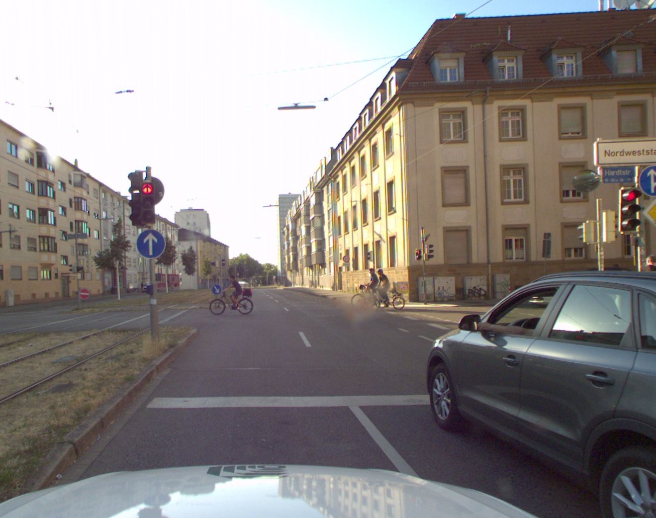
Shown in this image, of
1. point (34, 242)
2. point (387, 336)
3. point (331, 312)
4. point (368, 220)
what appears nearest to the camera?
point (387, 336)

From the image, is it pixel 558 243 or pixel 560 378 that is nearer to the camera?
pixel 560 378

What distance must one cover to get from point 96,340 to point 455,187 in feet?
74.8

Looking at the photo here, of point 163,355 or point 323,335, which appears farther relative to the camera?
point 323,335

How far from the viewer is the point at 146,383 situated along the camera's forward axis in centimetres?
663

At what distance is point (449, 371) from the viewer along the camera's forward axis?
4.97 meters

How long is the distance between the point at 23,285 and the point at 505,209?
39199 millimetres

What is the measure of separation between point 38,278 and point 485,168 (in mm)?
39844

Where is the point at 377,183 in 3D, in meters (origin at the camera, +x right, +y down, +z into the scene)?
(3.03, -5.05, 34.41)

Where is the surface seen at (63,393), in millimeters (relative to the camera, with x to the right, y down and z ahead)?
(-3423, 1719, 5657)

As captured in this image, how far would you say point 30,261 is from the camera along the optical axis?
41520mm

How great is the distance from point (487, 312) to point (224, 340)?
836 centimetres

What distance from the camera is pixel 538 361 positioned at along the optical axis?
354 centimetres

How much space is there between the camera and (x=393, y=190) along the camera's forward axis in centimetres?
3175

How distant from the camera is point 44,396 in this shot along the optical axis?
5.49m

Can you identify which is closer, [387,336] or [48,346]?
[48,346]

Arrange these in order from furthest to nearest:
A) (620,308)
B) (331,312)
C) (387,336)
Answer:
(331,312), (387,336), (620,308)

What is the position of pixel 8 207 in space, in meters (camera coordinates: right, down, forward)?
(-27.87, -4.50, 37.86)

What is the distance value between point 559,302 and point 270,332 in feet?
34.1

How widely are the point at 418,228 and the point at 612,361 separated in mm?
26095

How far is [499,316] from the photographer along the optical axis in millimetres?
4696

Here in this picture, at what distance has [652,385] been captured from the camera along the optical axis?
2.70 meters

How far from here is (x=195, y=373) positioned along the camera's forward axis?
7.53 meters
